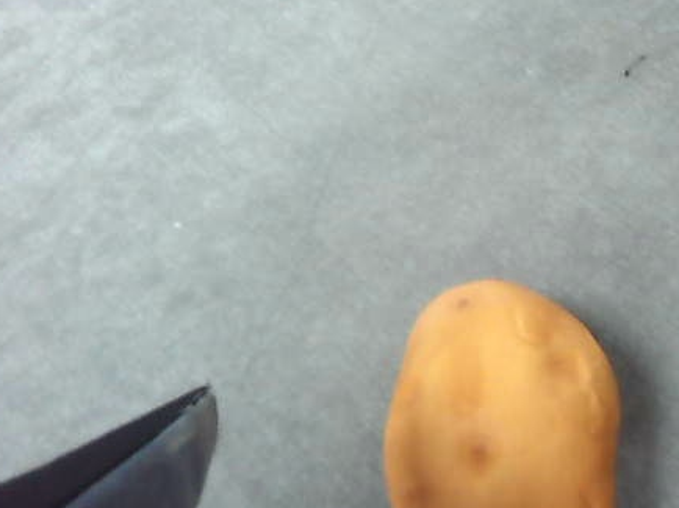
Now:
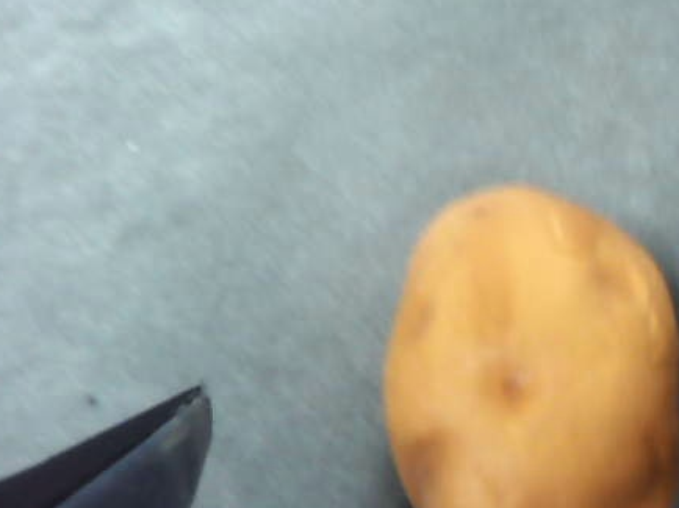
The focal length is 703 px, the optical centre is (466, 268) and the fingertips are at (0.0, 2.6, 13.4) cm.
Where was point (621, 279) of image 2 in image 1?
[570, 364]
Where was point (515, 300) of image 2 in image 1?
[485, 383]
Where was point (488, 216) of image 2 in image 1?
[468, 308]
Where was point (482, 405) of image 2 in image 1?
[457, 467]
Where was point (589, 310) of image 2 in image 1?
[541, 391]
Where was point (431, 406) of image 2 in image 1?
[419, 466]
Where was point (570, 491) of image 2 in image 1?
out of view
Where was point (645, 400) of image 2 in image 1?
[583, 465]
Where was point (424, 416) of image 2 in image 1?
[414, 473]
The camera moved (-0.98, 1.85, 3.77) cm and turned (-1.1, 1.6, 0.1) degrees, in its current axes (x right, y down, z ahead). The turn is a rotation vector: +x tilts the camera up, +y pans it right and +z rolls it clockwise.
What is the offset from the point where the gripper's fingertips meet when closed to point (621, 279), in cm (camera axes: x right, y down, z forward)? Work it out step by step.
Same point in image 1: (570, 364)
Lens distortion: small
Without the rotation = (570, 364) rotated by (1.1, -1.6, -0.1) degrees = (550, 350)
Parallax in x = 550 - 621 = -71 px
Pixels from centre = 550 - 466 = 84 px
Depth = (focal length * move right - pixels from centre * move ahead) / parallax = (703 * (-0.98) - 84 * 3.77) / (-71) = (-688.94 - 316.68) / (-71) = -1005.62 / (-71) = 14.2 cm
Right of the camera = (x - centre x) * depth / focal length = (621 - 466) * 14.2 / 703 = 3.1 cm
Down from the camera = (y - centre y) * depth / focal length = (279 - 268) * 14.2 / 703 = 0.2 cm
Offset = (right, down, depth) - fingertips = (3.1, 0.2, 14.2) - (0.0, 2.6, 13.4) = (3.1, -2.4, 0.8) cm
Between the fingers? no
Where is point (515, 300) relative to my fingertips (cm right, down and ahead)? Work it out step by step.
Same point in image 1: (485, 383)
Lens distortion: small
Without the rotation = (485, 383) rotated by (1.1, -1.6, -0.1) degrees = (466, 369)
Parallax in y = 369 - 300 = 69 px
Pixels from centre = 369 - 268 = 101 px
Depth = (focal length * move down - pixels from centre * move ahead) / parallax = (703 * 1.85 - 101 * 3.77) / 69 = (1300.55 - 380.77) / 69 = 919.78 / 69 = 13.3 cm
Right of the camera = (x - centre x) * depth / focal length = (515 - 466) * 13.3 / 703 = 0.9 cm
Down from the camera = (y - centre y) * depth / focal length = (300 - 268) * 13.3 / 703 = 0.6 cm
Offset = (right, down, depth) - fingertips = (0.9, 0.6, 13.3) - (0.0, 2.6, 13.4) = (0.9, -2.0, -0.1) cm
Between the fingers? no
